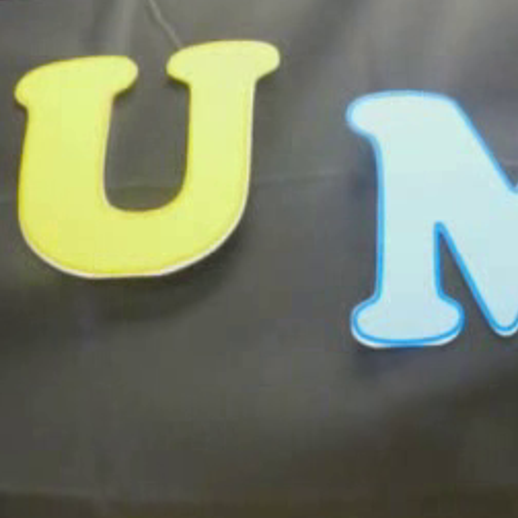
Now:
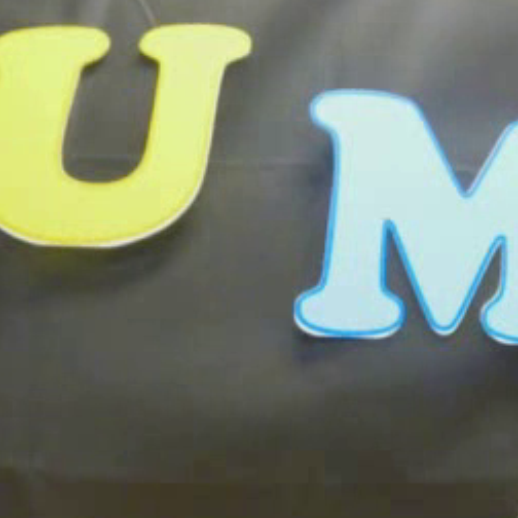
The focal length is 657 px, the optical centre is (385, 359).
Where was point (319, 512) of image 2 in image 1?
out of view
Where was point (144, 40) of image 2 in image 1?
[171, 62]
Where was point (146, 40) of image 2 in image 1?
[173, 62]
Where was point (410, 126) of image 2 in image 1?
[450, 124]
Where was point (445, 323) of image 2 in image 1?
[506, 324]
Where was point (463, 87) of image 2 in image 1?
[501, 79]
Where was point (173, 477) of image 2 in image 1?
[246, 497]
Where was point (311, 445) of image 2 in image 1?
[382, 457]
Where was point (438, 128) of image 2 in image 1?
[480, 123]
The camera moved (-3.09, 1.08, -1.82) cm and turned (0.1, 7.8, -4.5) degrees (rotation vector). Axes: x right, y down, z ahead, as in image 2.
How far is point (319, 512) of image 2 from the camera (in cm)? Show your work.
In image 1: out of view, so can't triangulate
Estimated depth ≈ 80.3 cm
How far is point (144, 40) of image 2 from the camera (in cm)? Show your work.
In image 1: (171, 62)
Lens distortion: too large to triangulate
Estimated depth ≈ 75.7 cm
